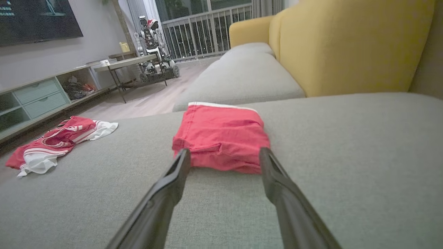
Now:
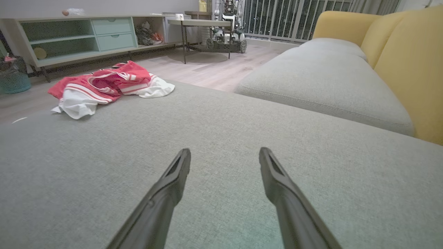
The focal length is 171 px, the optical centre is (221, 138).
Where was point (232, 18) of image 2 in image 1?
[156, 50]
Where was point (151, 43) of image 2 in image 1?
[84, 95]
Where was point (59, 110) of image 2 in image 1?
[25, 173]
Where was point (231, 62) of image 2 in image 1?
[169, 88]
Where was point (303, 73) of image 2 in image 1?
[220, 81]
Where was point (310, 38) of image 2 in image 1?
[229, 47]
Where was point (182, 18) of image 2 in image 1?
[107, 63]
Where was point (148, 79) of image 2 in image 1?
[93, 124]
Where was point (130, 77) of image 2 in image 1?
[77, 128]
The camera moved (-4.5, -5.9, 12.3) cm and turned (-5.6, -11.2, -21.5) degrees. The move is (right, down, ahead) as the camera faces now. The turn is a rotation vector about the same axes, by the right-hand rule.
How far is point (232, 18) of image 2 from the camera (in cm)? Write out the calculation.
Same point in image 1: (156, 50)
Lens distortion: small
Without the rotation = (156, 50) rotated by (5.6, 11.2, 21.5) degrees = (229, 19)
Parallax in x = 229 − 232 = -3 px, too small to triangulate
Depth by eye ≈ 261.2 cm
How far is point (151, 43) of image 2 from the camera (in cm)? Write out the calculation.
Same point in image 1: (84, 95)
Lens distortion: small
Without the rotation = (84, 95) rotated by (5.6, 11.2, 21.5) degrees = (152, 45)
Parallax in y = 45 − 43 = 2 px, too small to triangulate
Depth by eye ≈ 231.3 cm
